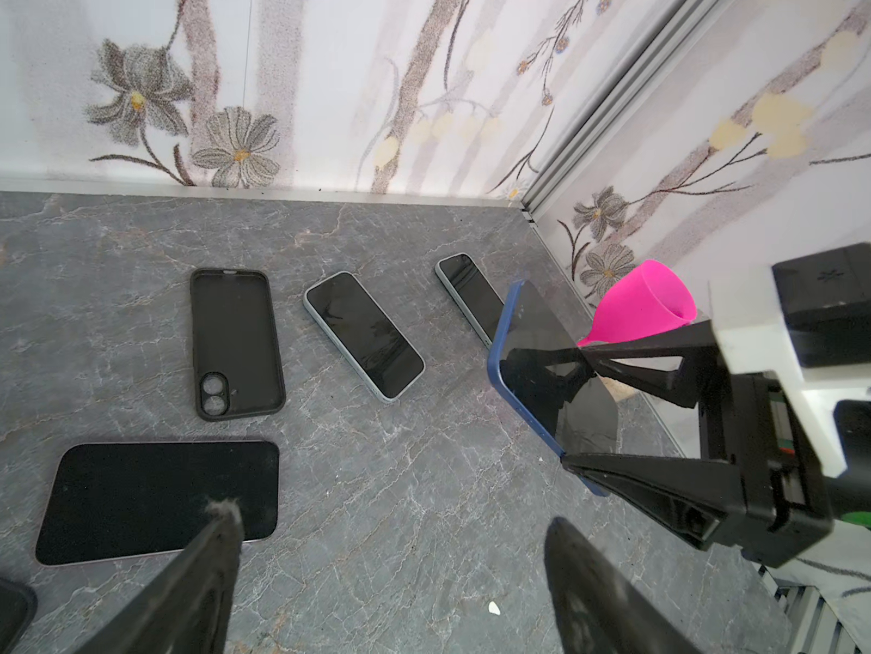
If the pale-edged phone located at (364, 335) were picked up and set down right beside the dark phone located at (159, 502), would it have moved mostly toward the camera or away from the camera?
toward the camera
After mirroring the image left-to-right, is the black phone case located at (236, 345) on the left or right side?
right
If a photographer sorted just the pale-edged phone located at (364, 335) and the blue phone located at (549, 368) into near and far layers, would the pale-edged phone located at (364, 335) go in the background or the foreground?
the background
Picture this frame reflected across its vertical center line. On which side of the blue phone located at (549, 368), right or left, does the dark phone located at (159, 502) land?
right
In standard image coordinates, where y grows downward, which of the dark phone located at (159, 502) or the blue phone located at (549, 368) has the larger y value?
the dark phone
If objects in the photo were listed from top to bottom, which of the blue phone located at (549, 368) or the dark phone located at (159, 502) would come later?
the dark phone
